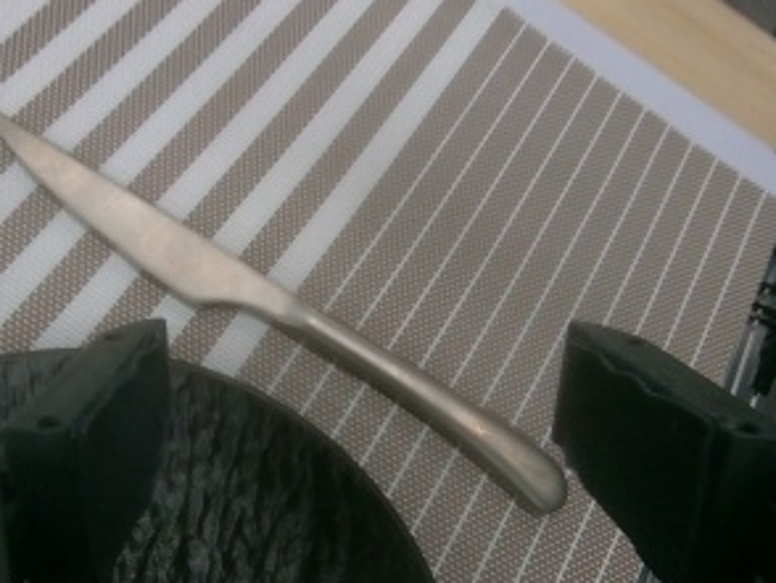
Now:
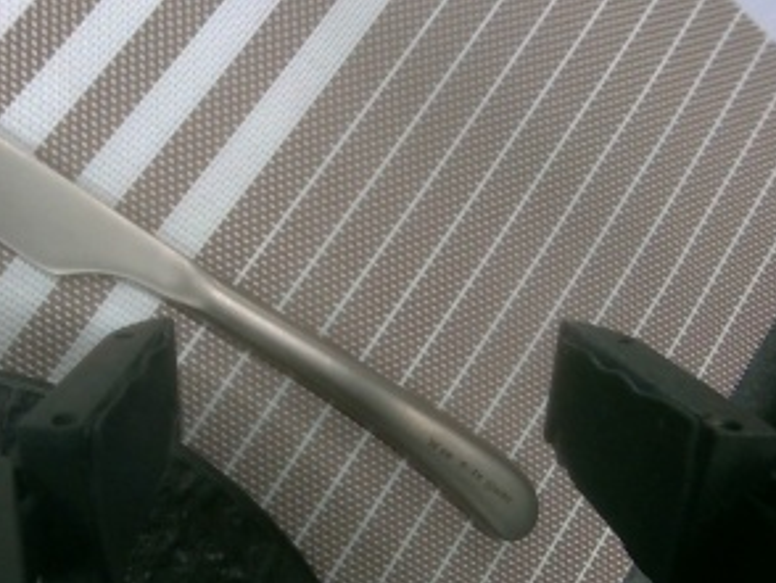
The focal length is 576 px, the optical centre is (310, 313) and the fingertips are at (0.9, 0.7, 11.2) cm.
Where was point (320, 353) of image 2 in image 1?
[388, 363]
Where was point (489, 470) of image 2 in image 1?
[526, 455]
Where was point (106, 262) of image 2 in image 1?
[230, 295]
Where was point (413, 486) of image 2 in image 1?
[465, 470]
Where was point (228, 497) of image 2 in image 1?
[334, 454]
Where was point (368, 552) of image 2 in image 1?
[434, 525]
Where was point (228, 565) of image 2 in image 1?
[336, 513]
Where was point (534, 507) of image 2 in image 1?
[564, 488]
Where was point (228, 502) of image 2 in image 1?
[335, 458]
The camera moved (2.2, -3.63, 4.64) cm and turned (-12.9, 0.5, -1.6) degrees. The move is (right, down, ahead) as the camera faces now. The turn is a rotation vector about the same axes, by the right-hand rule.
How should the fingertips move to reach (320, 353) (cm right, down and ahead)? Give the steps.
Same point in image 1: (388, 363)
Lens distortion: small
Without the rotation = (388, 363) rotated by (12.9, -0.5, 1.6) degrees = (384, 235)
Parallax in y = 235 − 353 = -118 px
Pixels from centre = 235 − 313 = -78 px
Depth = (focal length × move down − pixels from centre × move ahead) / parallax = (576 × (-3.63) − (-78) × 4.64) / (-118) = (-2090.88 − (-361.92)) / (-118) = -1728.96 / (-118) = 14.7 cm
Right of the camera = (x − centre x) × depth / focal length = (320 − 310) × 14.7 / 576 = 0.3 cm
Down from the camera = (y − centre y) × depth / focal length = (353 − 313) × 14.7 / 576 = 1.0 cm
Offset = (right, down, depth) − fingertips = (0.3, 1.0, 14.7) − (0.9, 0.7, 11.2) = (-0.6, 0.3, 3.5) cm
Would closing now pinch that exact spot? no
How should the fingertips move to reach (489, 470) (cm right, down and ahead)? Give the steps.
Same point in image 1: (526, 455)
Lens distortion: small
Without the rotation = (526, 455) rotated by (12.9, -0.5, 1.6) degrees = (512, 328)
Parallax in y = 328 − 470 = -142 px
Pixels from centre = 328 − 313 = 15 px
Depth = (focal length × move down − pixels from centre × move ahead) / parallax = (576 × (-3.63) − 15 × 4.64) / (-142) = (-2090.88 − 69.6) / (-142) = -2160.48 / (-142) = 15.2 cm
Right of the camera = (x − centre x) × depth / focal length = (489 − 310) × 15.2 / 576 = 4.7 cm
Down from the camera = (y − centre y) × depth / focal length = (470 − 313) × 15.2 / 576 = 4.1 cm
Offset = (right, down, depth) − fingertips = (4.7, 4.1, 15.2) − (0.9, 0.7, 11.2) = (3.8, 3.4, 4.0) cm
Would closing now pinch that exact spot? no
